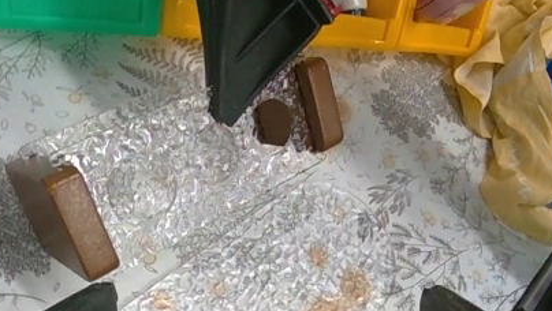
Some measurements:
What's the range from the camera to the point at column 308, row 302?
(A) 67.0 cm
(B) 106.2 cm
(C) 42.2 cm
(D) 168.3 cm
C
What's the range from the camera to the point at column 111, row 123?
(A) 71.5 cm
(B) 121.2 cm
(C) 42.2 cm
C
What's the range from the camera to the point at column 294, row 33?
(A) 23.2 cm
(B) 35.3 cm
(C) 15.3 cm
B
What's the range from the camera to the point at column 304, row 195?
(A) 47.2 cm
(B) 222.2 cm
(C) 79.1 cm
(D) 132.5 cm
A
